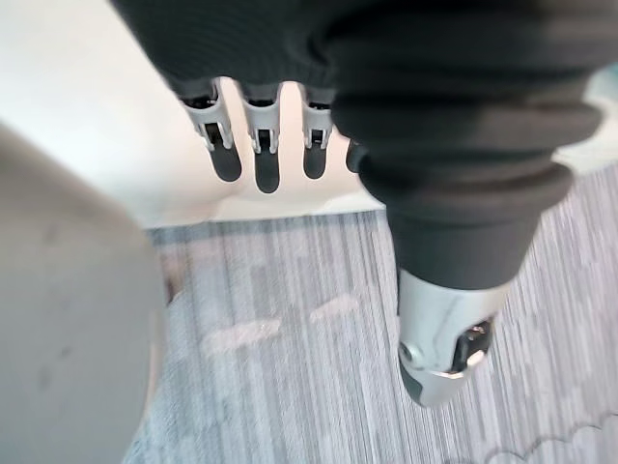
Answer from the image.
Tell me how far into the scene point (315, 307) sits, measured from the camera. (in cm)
Around 67.0 centimetres
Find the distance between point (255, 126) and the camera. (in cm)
Around 14.8 centimetres
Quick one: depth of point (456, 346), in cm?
Around 7.1 centimetres
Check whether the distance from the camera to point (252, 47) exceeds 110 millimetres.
No
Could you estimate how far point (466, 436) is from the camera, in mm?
Around 857 millimetres
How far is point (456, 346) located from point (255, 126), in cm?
Around 13.1 centimetres
